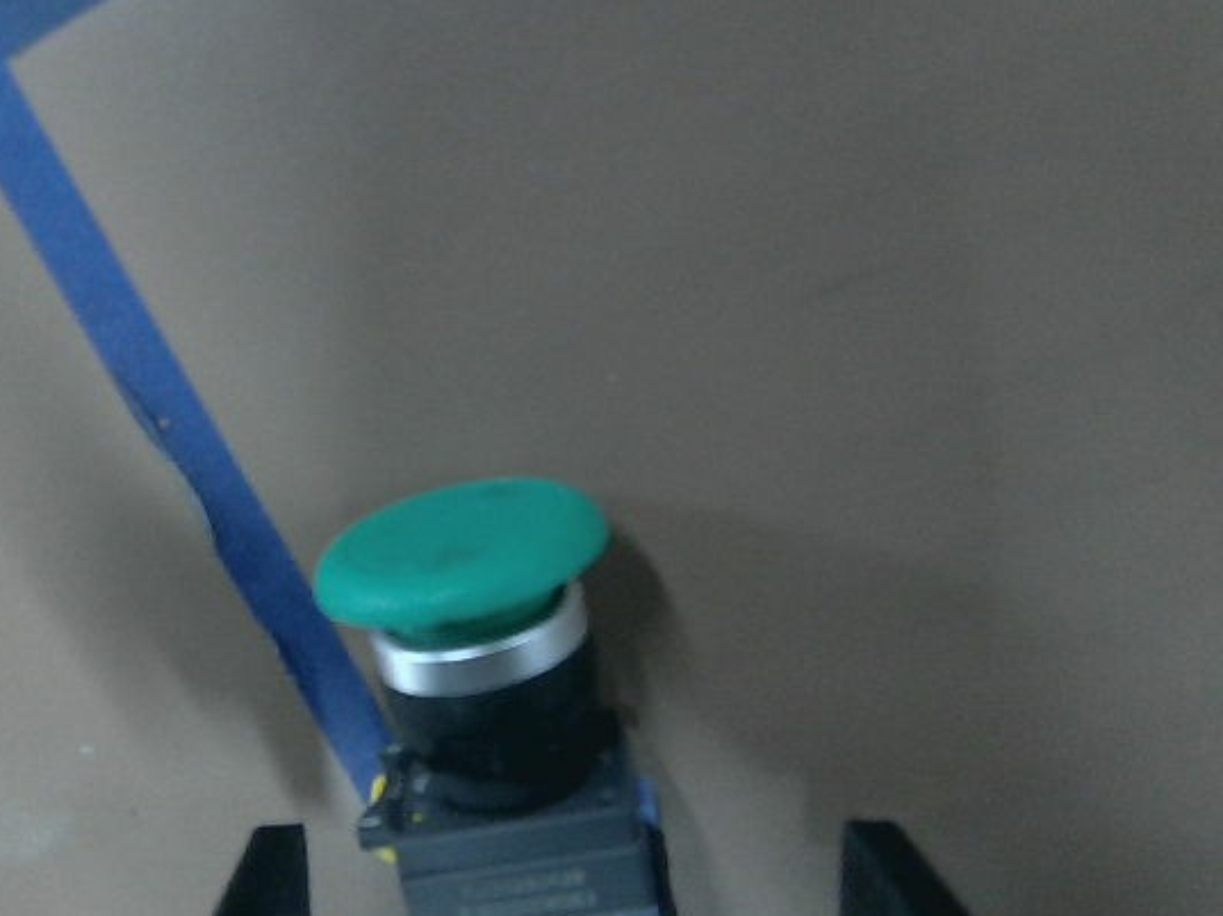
Give me the range from the camera to the green button at (x=456, y=566). 5 inches.
